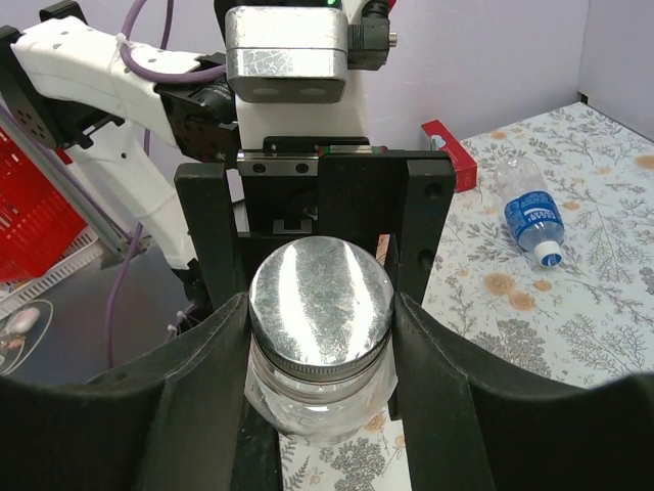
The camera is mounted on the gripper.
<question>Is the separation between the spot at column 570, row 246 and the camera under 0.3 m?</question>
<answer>Nope</answer>
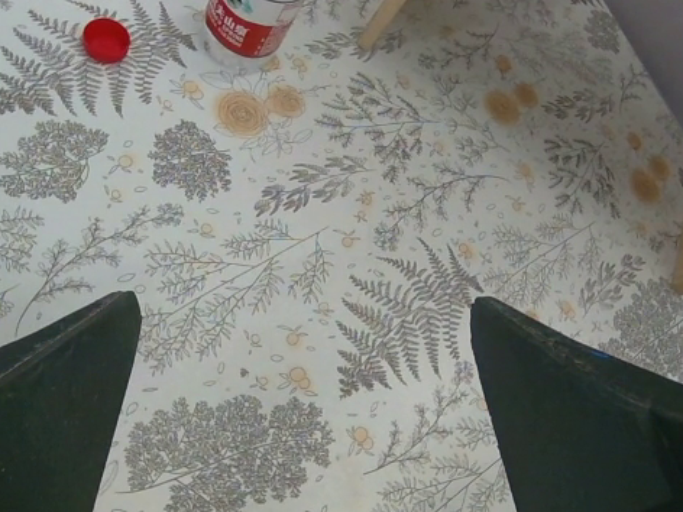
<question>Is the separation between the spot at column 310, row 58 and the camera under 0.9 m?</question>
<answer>Yep</answer>
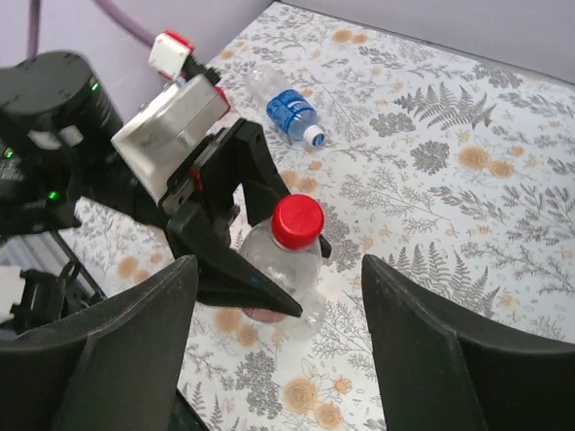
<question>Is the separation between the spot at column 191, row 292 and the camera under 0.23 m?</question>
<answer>Yep</answer>
